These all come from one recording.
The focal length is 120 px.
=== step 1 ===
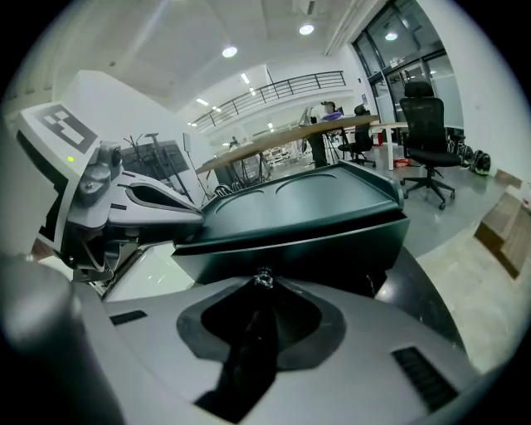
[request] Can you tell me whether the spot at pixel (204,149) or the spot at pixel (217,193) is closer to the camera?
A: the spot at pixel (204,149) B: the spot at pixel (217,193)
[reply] B
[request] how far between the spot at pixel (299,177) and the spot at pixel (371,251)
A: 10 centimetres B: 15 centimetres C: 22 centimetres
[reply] B
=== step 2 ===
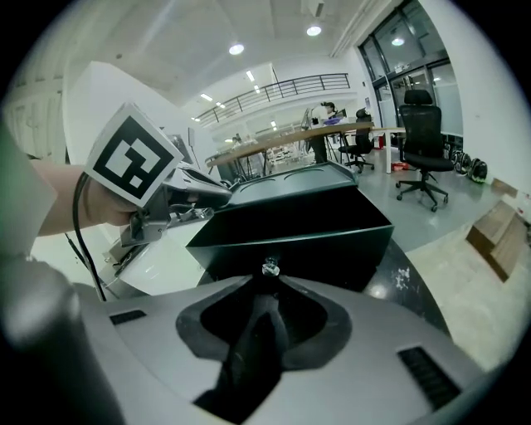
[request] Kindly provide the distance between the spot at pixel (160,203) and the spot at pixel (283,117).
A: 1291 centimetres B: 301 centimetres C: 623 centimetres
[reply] C
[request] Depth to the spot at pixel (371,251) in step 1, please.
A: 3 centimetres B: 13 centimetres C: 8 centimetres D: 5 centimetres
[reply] C
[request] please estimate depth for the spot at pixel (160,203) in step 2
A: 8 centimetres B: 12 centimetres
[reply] B
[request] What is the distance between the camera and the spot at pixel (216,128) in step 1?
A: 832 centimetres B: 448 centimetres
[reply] B
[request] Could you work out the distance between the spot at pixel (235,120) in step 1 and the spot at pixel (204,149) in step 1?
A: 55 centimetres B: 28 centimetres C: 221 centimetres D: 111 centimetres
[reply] C
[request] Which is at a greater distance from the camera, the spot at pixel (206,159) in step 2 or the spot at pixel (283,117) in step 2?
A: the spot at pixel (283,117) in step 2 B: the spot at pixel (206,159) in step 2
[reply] A
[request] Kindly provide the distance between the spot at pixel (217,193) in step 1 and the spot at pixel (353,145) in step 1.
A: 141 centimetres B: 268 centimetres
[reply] B
